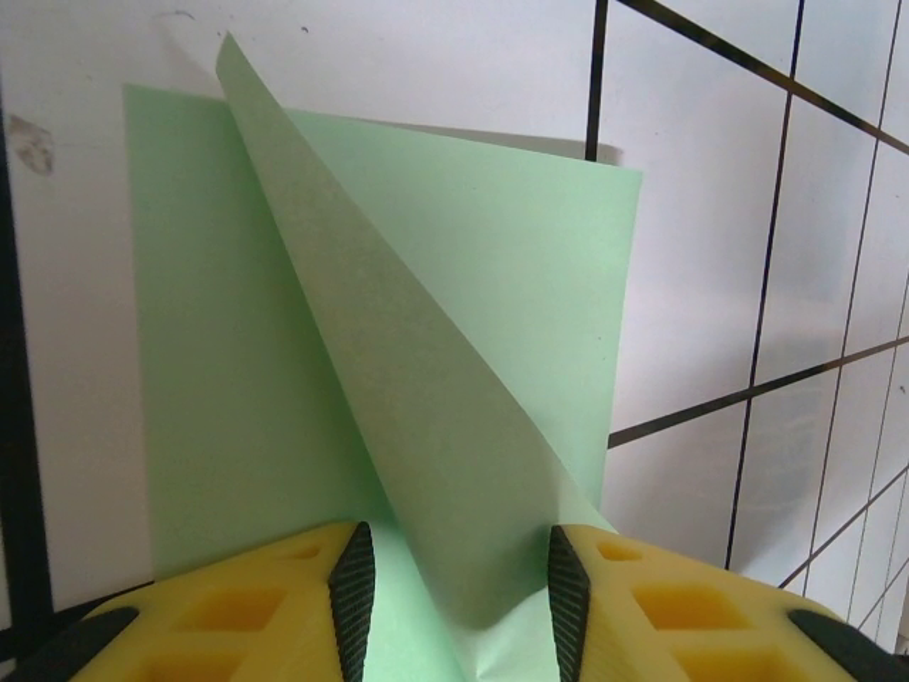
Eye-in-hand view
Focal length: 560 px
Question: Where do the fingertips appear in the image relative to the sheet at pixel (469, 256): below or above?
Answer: below

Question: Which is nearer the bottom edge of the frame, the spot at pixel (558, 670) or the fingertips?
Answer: the spot at pixel (558, 670)

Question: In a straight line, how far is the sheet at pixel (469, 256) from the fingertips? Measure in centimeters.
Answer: 5.0

